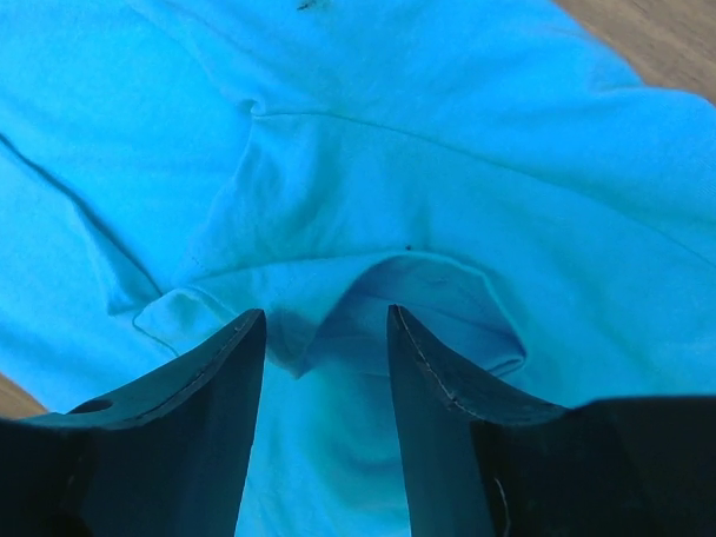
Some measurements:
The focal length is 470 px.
Operator: remaining end effector advance to the cloth at pixel [317, 148]?
Robot: approximately 41 millimetres
Operator: teleop check: sideways distance from claw to the cloth at pixel [317, 148]?
Robot: 2 millimetres left
